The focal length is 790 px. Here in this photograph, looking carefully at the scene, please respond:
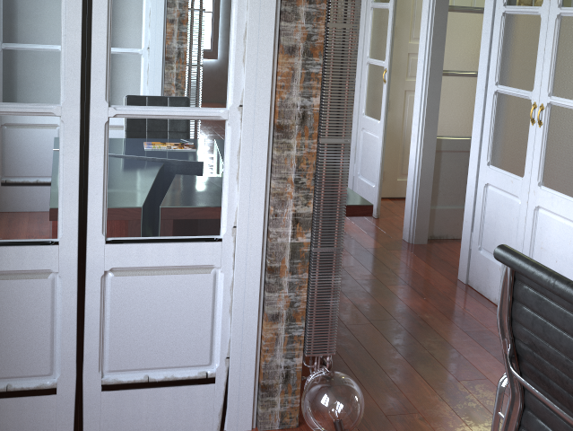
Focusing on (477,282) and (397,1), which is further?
(397,1)

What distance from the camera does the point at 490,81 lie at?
14.4ft

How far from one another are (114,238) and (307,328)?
770 mm

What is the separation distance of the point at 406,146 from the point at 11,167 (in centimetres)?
453

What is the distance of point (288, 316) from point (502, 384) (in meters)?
1.02

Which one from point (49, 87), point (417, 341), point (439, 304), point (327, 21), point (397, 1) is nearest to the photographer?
point (49, 87)

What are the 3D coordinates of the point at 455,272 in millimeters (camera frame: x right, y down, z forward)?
(1032, 344, 4932)

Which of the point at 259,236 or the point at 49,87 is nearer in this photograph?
the point at 49,87

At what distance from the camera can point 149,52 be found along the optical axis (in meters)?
2.57

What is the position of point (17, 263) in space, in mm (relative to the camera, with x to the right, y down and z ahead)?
(-882, 155, 2626)

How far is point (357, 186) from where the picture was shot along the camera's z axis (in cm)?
642

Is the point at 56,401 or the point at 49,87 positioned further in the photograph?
the point at 56,401

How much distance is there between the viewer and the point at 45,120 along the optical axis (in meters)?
2.54

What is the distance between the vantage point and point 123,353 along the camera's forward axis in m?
2.82

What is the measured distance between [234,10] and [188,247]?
0.83 metres

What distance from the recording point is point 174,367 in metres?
2.89

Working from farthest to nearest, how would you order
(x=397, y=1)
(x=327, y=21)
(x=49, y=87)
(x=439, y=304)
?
(x=397, y=1), (x=439, y=304), (x=327, y=21), (x=49, y=87)

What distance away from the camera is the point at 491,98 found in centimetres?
438

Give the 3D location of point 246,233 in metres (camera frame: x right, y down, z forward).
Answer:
(-0.14, 0.06, 2.80)

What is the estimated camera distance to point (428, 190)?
5393 millimetres

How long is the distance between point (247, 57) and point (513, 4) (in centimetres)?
213

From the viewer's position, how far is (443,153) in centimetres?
548

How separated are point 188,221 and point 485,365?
167 cm
